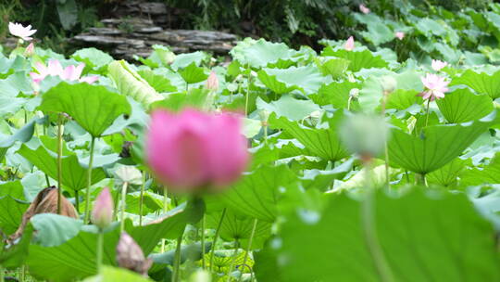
**What distance separates the flower stem @ (59, 161) from the camera?**
It's 3.57m away.

**Now find how far the large lotus leaf @ (434, 144) is from the flower stem @ (59, 161).**
My estimate is 1.33m.

